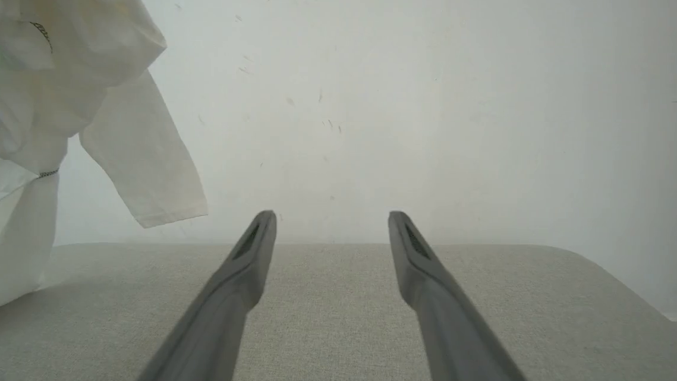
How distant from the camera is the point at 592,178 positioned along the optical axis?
59.1 cm

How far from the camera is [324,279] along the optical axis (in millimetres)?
420

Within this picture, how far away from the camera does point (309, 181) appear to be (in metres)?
0.661

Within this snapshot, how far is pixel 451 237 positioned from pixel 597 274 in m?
0.268

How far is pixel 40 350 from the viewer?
30.9cm

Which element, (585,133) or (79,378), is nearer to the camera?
(79,378)

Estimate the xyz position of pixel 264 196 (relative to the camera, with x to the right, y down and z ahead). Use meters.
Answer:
(-0.175, 0.015, 0.687)

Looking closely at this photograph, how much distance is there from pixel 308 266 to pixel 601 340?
14.14 inches

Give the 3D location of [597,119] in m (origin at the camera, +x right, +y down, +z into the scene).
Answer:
(0.493, -0.135, 0.551)

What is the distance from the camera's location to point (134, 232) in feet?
2.502

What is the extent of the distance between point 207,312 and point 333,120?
563 mm

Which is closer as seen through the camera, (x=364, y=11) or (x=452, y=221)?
(x=364, y=11)

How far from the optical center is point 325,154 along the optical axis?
63.4cm

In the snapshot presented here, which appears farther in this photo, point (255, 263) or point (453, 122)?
point (453, 122)

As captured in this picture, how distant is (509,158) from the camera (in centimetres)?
59.5

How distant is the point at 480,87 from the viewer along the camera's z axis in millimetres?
553

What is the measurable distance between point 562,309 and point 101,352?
1.737 ft

